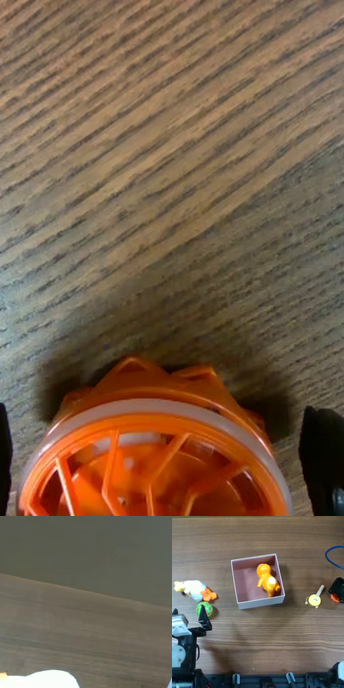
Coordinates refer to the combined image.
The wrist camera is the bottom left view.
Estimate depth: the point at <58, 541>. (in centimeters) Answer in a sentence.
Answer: The point at <58, 541> is at a depth of 59.5 centimeters.
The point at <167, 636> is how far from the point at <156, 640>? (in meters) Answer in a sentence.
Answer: The actual distance between the point at <156, 640> and the point at <167, 636> is close to 0.033 meters.
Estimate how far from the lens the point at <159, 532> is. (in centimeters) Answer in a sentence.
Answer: The point at <159, 532> lies at roughly 57.0 centimeters from the camera.
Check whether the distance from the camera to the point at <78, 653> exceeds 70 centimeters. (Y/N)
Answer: N
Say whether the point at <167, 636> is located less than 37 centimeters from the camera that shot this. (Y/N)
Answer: N
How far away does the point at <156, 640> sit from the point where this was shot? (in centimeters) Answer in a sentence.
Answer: The point at <156, 640> appears at a camera distance of 49.3 centimeters.
